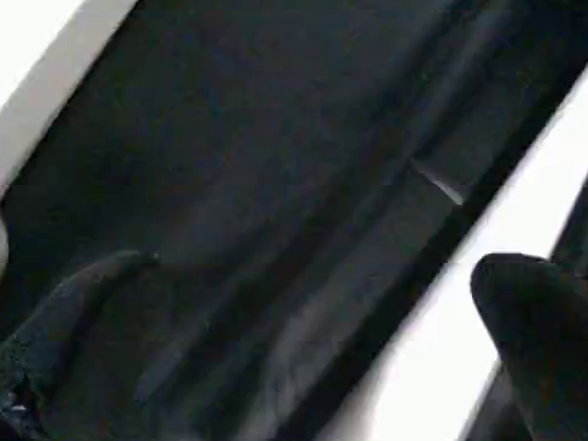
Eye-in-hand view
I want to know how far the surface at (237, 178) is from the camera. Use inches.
Roughly 8.7in.
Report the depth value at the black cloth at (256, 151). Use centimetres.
The depth is 23.0cm.
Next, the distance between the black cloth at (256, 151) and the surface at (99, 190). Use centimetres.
roughly 7.4cm
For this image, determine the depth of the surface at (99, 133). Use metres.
0.222m or so.
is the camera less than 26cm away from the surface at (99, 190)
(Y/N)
Y.
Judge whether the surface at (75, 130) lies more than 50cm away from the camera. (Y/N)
N.
